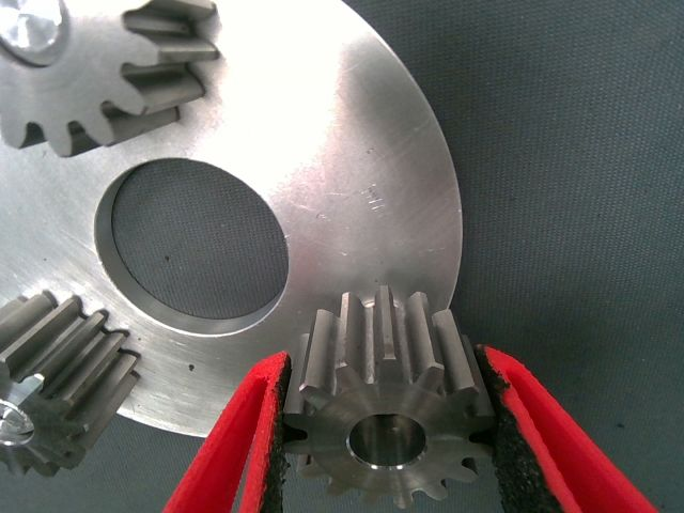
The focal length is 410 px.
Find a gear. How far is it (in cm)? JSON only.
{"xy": [388, 401], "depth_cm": 7.7}
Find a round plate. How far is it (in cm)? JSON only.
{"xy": [312, 112], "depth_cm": 8.9}
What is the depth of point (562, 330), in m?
0.120
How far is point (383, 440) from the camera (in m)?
0.087
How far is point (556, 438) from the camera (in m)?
0.068
